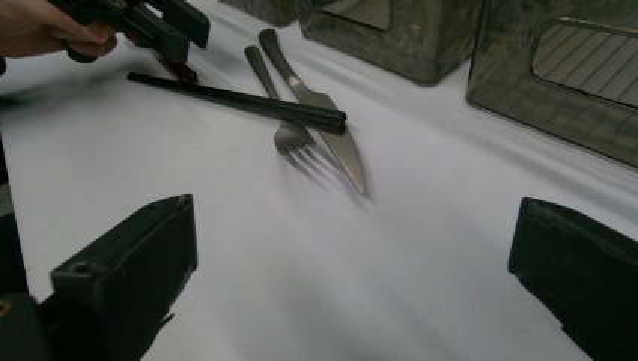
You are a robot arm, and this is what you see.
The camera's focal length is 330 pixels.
Query: For pixel (268,56) and pixel (413,164), whose distance to the camera is larger?
Result: Pixel (268,56)
Query: Checking: how far is the cutlery @ (331,142) from my camera right now?
Result: 201 mm
Query: Need depth of pixel (369,310) from the camera.
Result: 136 mm
Query: dist pixel (351,334) to pixel (268,56)?
Result: 243 mm
Query: Tell me how far into the scene pixel (471,205) sits, measured from the camera.
Result: 159 mm
Query: Next, the distance between pixel (602,285) and the cutlery @ (331,142).
Result: 151 mm
Query: I'm checking: pixel (351,334) further than 190 mm from the camera?
Result: Nope
Query: checking depth order, pixel (602,285) or pixel (587,185) nearer the camera?
Result: Pixel (602,285)
